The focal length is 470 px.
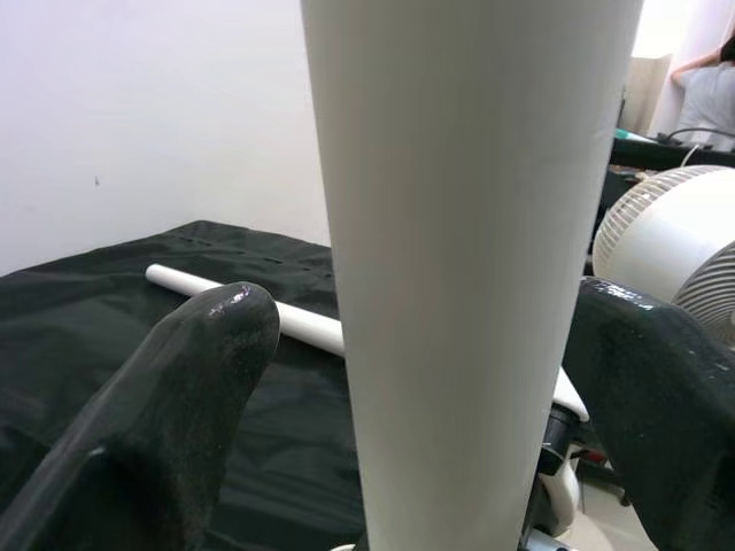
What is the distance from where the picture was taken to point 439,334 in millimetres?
64

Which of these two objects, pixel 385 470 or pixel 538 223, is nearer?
pixel 538 223

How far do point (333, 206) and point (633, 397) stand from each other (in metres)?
0.053

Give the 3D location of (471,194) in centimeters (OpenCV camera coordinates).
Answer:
(1.2, -0.9, 5.5)

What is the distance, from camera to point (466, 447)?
0.243 feet

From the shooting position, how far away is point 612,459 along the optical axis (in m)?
0.076

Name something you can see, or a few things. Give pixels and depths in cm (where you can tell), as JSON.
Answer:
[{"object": "person", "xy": [706, 92]}, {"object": "white fan", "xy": [667, 241]}, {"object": "leg", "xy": [459, 265], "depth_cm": 5.9}]

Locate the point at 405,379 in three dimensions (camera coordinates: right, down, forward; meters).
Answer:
(0.005, 0.016, 0.070)

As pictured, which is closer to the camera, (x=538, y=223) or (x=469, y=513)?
(x=538, y=223)

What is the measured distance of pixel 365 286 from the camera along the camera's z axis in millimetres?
66

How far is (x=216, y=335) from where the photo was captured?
0.075 meters

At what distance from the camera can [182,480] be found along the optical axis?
6.1 cm

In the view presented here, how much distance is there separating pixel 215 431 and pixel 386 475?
0.032 metres

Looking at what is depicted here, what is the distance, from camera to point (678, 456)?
2.43 inches

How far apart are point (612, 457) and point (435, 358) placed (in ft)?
0.118

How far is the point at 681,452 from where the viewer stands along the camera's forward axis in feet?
0.200
